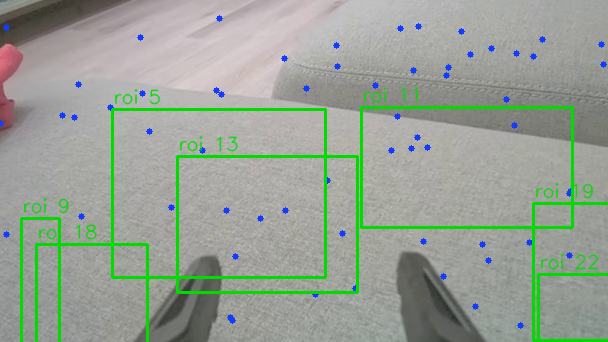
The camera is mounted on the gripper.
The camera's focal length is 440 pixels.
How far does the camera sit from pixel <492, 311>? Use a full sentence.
Pixel <492, 311> appears at a camera distance of 15.1 cm.
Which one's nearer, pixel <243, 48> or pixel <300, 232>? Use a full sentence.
Looking at pixel <243, 48> and pixel <300, 232>, what sits nearer the lens is pixel <300, 232>.
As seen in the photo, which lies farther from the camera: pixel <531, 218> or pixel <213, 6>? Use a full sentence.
Between pixel <531, 218> and pixel <213, 6>, the object deeper in the scene is pixel <213, 6>.
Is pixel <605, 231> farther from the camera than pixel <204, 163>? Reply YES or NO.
NO
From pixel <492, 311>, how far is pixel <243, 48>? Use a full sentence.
A straight line from pixel <492, 311> to pixel <243, 48> would be 158.4 cm long.
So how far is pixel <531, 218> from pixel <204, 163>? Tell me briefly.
Straight-line distance, pixel <531, 218> to pixel <204, 163>: 18.0 cm.
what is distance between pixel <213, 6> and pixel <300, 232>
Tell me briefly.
Straight-line distance, pixel <213, 6> to pixel <300, 232>: 216.9 cm.
